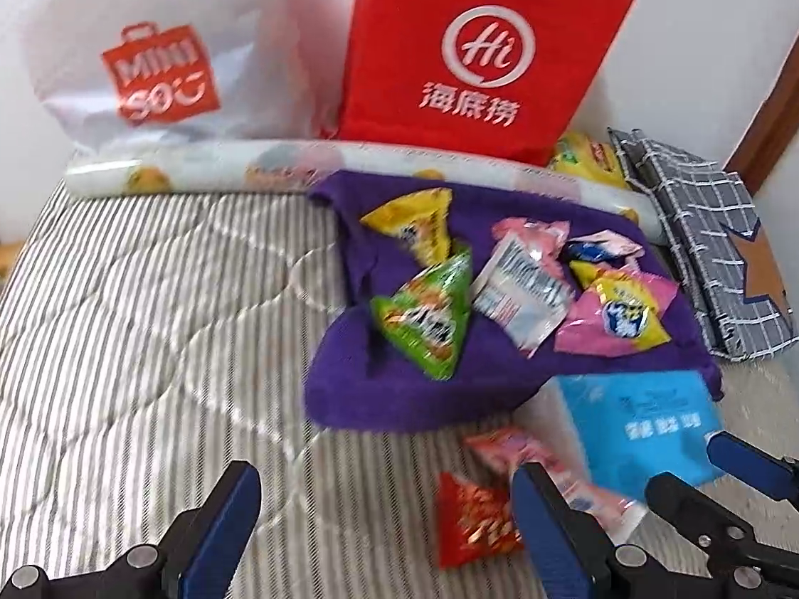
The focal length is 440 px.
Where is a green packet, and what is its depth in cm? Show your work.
Pixel: (422, 319)
Endpoints: (416, 275), (460, 351)
Apparent size = √((460 − 416)² + (351 − 275)²) = 88 px
Real size ≈ 5.8 cm
Distance from the camera = focal length × real size ÷ apparent size = 440 × 5.8 ÷ 88 = 29.0 cm
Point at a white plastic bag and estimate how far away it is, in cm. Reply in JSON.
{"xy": [158, 29], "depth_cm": 22.4}
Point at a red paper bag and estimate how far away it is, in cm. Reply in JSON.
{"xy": [482, 36], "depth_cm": 30.3}
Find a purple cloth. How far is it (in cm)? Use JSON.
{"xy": [359, 383], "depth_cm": 23.7}
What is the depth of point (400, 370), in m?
0.278
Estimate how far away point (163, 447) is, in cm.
22.8
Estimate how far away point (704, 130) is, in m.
0.502
